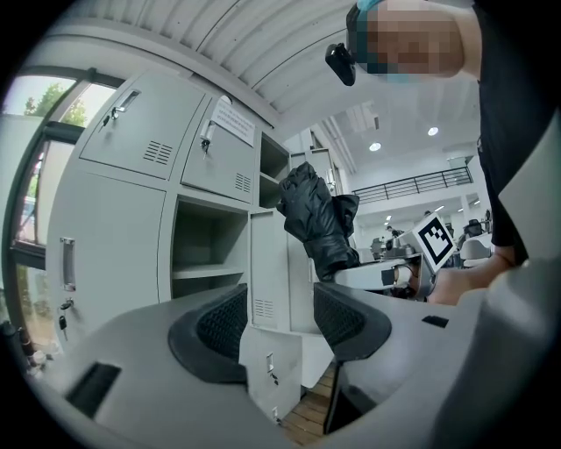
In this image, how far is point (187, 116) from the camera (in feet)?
1.012

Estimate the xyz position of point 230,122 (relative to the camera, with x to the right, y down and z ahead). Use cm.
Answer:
(-20.6, -41.3, 43.9)

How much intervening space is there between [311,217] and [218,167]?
13.82 inches

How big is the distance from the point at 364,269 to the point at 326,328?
0.114m

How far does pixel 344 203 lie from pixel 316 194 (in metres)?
0.055

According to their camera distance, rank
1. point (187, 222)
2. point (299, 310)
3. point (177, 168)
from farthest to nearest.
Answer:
point (187, 222), point (299, 310), point (177, 168)

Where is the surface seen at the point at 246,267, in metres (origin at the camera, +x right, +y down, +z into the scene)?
(-0.129, 0.166, 0.475)

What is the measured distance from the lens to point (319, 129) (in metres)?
2.663

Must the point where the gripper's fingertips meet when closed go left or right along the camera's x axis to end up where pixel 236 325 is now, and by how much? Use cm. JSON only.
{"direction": "left", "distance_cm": 3.7}

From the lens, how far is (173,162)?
11.19 inches

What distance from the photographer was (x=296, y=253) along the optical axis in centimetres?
40.7

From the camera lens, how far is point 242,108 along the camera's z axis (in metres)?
1.129

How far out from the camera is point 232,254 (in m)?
0.547

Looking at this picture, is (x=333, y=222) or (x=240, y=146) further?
(x=240, y=146)

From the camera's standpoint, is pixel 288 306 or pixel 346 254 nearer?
pixel 346 254

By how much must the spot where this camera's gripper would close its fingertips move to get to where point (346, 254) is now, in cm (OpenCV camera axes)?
(9.6, -0.4, 8.5)

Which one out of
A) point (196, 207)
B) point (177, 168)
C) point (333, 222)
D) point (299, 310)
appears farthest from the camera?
point (196, 207)

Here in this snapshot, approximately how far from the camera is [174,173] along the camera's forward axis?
11.36 inches

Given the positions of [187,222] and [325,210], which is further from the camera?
[187,222]

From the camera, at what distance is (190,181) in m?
0.314

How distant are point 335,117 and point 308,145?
110.3 centimetres

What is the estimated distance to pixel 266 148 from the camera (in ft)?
2.392

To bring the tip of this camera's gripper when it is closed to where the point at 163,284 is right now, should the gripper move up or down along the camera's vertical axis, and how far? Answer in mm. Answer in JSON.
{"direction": "down", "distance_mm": 90}

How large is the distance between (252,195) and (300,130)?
5.066 feet

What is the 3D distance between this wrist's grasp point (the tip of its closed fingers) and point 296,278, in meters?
0.307

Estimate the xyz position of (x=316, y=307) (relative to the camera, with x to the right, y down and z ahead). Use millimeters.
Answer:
(26, 62, 86)

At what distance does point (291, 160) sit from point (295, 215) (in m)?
0.691
